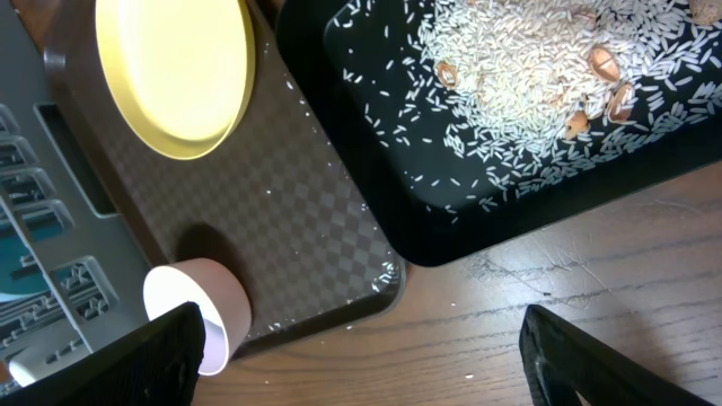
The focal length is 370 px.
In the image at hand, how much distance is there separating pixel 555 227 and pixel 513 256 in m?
0.032

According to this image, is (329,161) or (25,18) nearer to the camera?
(329,161)

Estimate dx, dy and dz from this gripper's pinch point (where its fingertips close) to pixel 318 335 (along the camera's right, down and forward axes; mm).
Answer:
(-35, 86, 235)

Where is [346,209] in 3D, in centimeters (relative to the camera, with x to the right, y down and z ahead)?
(-0.8, 0.6, 28.6)

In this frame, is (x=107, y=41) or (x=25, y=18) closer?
(x=107, y=41)

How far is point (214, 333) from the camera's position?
395 millimetres

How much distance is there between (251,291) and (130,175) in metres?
0.194

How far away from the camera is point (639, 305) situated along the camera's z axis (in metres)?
0.213

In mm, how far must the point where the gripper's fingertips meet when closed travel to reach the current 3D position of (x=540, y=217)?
147

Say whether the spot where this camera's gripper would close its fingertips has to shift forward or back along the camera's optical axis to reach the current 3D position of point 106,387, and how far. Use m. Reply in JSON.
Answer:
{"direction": "back", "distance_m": 0.036}

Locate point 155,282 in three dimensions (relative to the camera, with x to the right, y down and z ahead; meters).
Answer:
(-0.201, 0.080, 0.361)

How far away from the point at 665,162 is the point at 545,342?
148 millimetres

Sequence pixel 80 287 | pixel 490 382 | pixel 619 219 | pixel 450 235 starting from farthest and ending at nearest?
pixel 80 287, pixel 490 382, pixel 450 235, pixel 619 219

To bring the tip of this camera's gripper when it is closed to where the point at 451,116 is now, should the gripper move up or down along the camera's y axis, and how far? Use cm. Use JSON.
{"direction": "up", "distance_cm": 8.8}

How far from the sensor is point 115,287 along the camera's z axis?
0.394 m

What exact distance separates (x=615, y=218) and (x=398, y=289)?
5.69 inches

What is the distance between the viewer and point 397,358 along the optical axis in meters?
0.308

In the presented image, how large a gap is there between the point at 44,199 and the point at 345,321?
0.345 meters

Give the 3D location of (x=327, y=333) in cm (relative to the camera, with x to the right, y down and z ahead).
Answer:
(-2.6, 11.7, 32.4)

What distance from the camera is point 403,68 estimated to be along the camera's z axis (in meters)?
0.234

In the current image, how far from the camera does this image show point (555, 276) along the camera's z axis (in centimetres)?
23.0

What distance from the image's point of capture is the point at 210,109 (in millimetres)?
319

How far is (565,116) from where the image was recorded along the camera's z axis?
19.8 centimetres

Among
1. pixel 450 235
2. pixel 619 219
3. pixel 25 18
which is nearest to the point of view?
pixel 619 219

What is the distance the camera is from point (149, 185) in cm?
39.6

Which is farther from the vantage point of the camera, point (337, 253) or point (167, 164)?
point (167, 164)

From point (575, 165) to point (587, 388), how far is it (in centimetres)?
17.1
